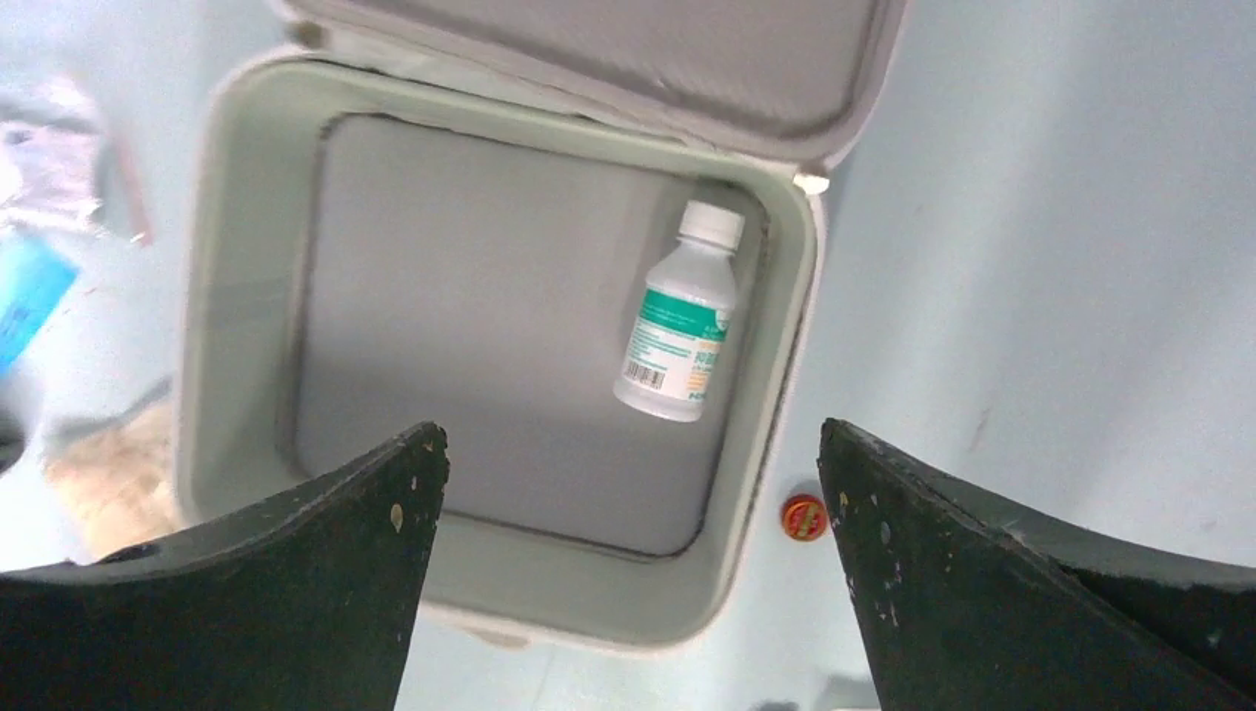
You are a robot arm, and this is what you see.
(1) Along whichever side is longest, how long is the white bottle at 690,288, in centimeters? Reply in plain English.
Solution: The maximum extent of the white bottle at 690,288 is roughly 10.0 centimeters.
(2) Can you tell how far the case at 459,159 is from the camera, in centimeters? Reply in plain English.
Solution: The camera is separated from the case at 459,159 by 32.7 centimeters.
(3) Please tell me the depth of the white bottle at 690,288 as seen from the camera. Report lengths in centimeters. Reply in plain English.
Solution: Relative to the camera, the white bottle at 690,288 sits at a depth of 29.0 centimeters.
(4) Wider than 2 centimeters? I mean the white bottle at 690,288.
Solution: yep
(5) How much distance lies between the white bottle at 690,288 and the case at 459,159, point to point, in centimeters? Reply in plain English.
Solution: A string stretched from the white bottle at 690,288 to the case at 459,159 would measure 14.0 centimeters.
